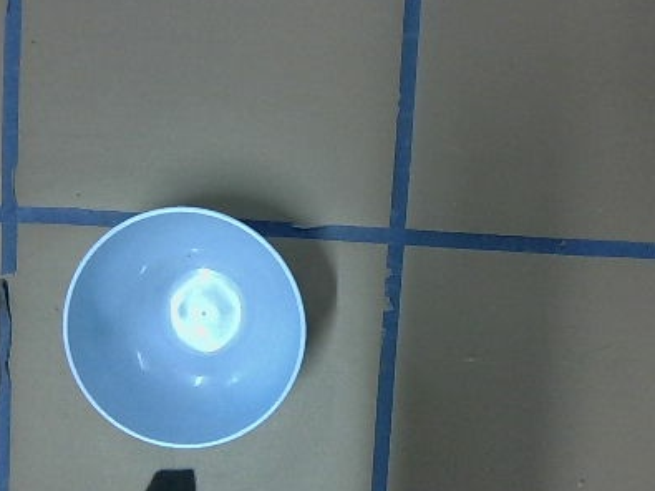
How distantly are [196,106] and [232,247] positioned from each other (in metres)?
0.093

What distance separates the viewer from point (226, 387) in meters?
0.468

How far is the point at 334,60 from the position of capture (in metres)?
0.466

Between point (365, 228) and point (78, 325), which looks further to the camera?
point (365, 228)

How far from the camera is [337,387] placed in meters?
0.485

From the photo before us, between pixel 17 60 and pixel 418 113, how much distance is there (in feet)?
0.815

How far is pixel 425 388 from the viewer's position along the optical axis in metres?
0.481

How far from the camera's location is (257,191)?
1.565ft

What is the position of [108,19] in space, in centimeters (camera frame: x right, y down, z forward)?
(-13.3, -13.8, 47.1)

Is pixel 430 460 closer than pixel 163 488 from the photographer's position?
No

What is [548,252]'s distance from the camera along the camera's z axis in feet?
1.540

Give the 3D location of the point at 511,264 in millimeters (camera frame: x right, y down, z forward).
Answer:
(113, 12, 471)

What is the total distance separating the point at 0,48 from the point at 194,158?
13.6 centimetres

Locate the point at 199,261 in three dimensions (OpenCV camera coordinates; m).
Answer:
(-0.077, 0.010, 0.466)

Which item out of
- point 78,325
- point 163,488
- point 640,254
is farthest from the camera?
point 640,254

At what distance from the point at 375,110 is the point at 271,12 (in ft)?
0.283

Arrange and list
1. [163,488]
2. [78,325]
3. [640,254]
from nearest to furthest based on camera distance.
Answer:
[163,488] < [78,325] < [640,254]

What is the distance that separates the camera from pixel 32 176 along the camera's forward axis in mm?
483

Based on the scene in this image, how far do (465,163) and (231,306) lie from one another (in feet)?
0.549

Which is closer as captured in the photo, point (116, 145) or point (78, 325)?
point (78, 325)

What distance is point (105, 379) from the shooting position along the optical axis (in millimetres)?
447

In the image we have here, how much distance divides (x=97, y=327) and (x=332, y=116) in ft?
0.614

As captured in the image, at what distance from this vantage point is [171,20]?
46.9cm
